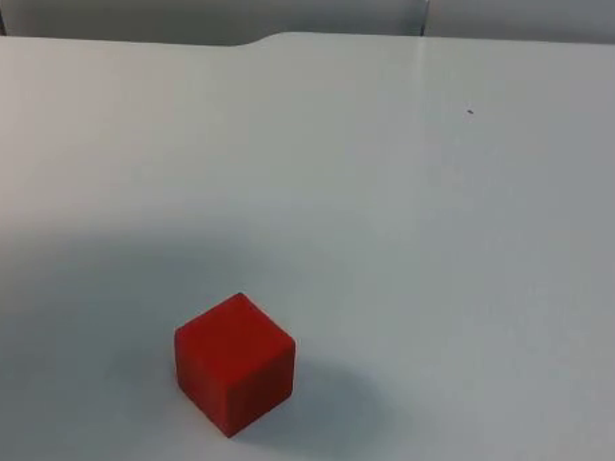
Query: how wide the red cube is? Report lengths in mm. No need to be exact. Answer in JSON.
Result: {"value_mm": 71}
Query: How far is the red cube from me, looking through this camera? Report lengths in mm. No need to be exact. Answer in JSON.
Result: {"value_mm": 442}
